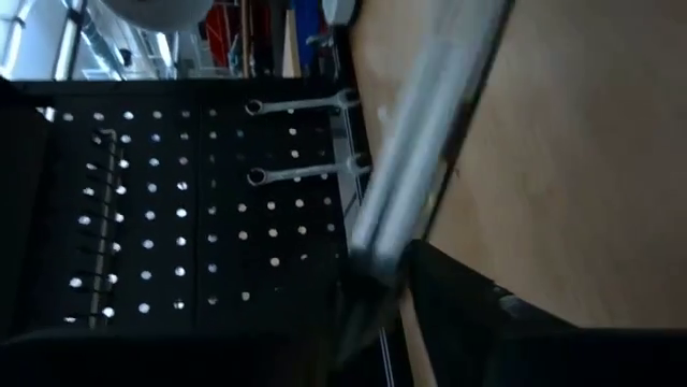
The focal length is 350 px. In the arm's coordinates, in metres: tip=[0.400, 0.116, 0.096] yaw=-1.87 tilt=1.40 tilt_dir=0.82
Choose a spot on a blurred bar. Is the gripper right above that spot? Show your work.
Blurred bar: at (413, 161)
Where the gripper would land: (626, 252)
Error right in the picture ≈ 0.017 m (measured parallel to the ground, though from here the point appears left of the landing spot)
Error up in the picture ≈ 0.027 m
Picture right, in the arm's axes = (cos(yaw), sin(yaw)) = (cos(-1.87), sin(-1.87)) = (-0.295, -0.956)
Picture up, in the arm's axes = (-sin(yaw), cos(yaw)) = (0.956, -0.295)
Move = error right × picture right + error up × picture up = 0.017 × (-0.295, -0.956) + 0.027 × (0.956, -0.295) = (0.021, -0.024) m
New position = tip + move = (0.400, 0.116) + (0.021, -0.024) = (0.421, 0.092) m
Distance to move = √(0.021² + (-0.024)²) = 0.032 m
Lined up (within 0.02 m)? 0.032 ≥ 0.02, so no
